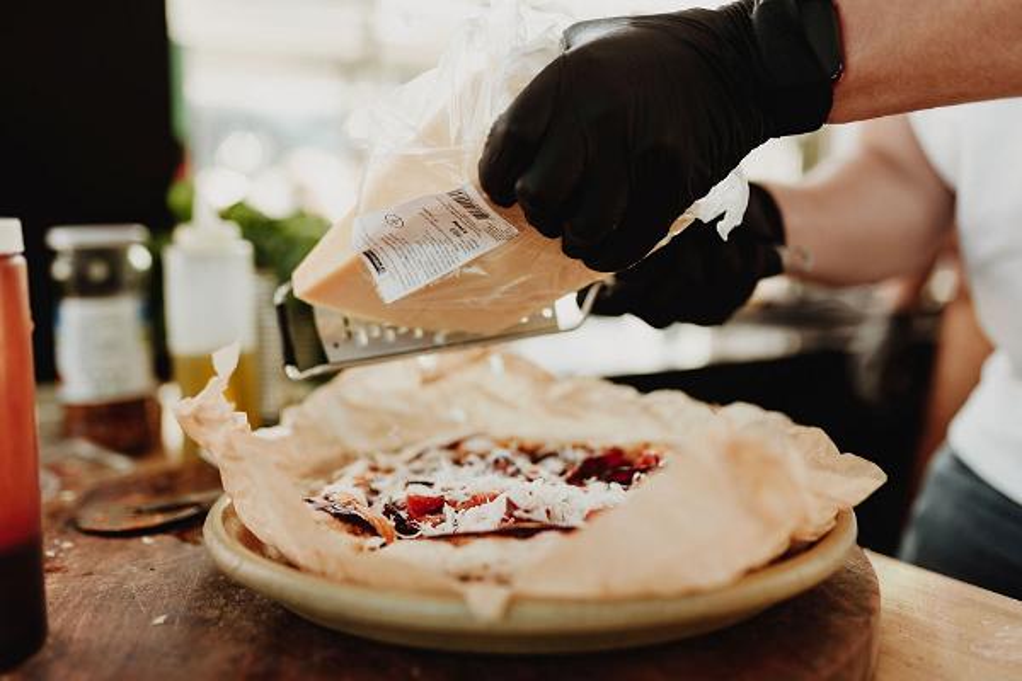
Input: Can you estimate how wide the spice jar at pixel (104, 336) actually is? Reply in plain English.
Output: My estimate is 6.5 cm.
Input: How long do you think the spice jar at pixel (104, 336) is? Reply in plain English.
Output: Somewhere around 16.3 cm.
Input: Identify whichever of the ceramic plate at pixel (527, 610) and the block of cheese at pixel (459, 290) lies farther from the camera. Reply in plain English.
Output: The block of cheese is more distant.
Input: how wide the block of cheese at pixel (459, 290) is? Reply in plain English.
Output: About 13.1 cm.
